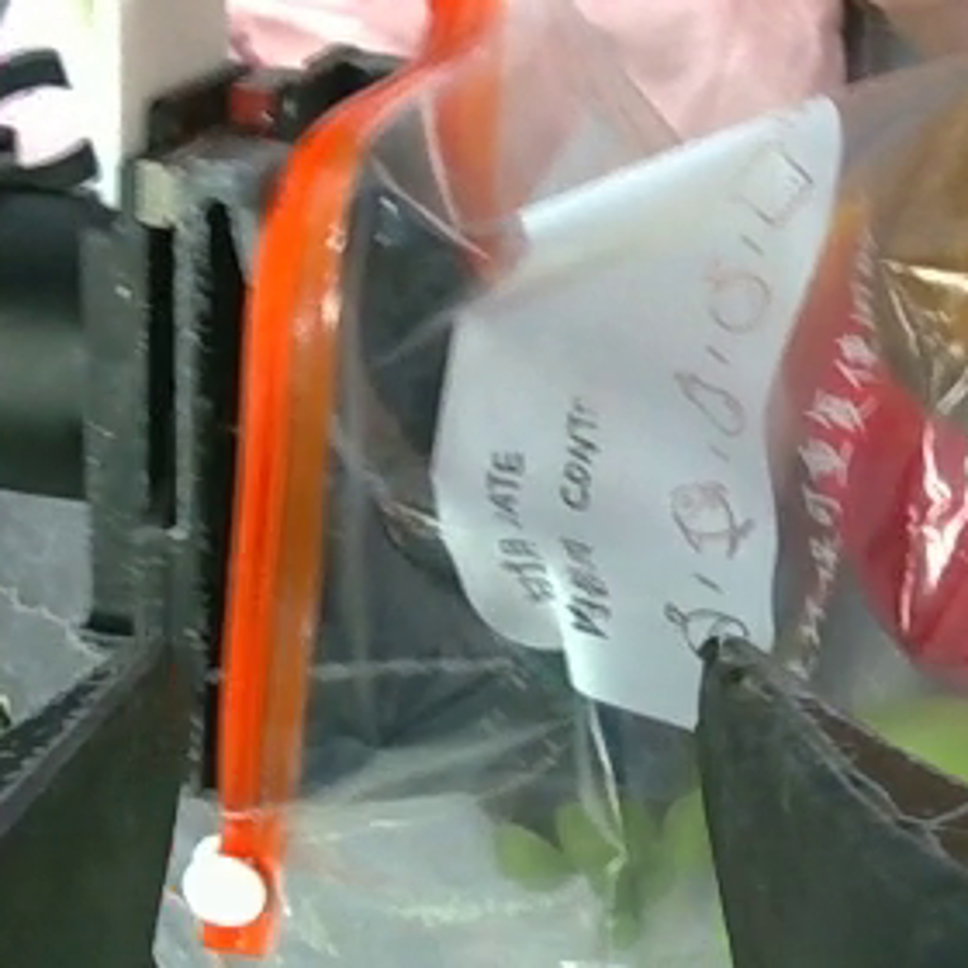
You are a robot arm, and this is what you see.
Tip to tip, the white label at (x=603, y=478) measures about 3.0 inches.
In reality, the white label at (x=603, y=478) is 1.8 inches wide.
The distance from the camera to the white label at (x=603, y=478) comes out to 7.3 inches.
